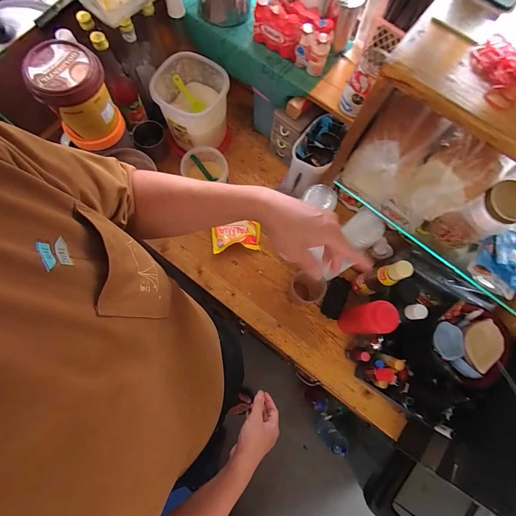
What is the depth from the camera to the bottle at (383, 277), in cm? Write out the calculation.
Edges: (354, 290), (412, 265)
True size parallel to the image plane ≈ 14.5 cm
Size in the image = sqrt((412 - 354)^2 + (290 - 265)^2) = 63 px
Focal length ≈ 280 px
Distance = focal length * true size / size in the image = 280 * 14.5 / 63 = 64.4 cm
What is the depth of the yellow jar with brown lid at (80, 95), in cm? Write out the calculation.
Edges: (39, 43), (118, 143)
True size parallel to the image plane ≈ 26.4 cm
Size in the image = sqrt((118 - 39)^2 + (143 - 43)^2) = 127 px
Distance = focal length * true size / size in the image = 280 * 26.4 / 127 = 58.2 cm
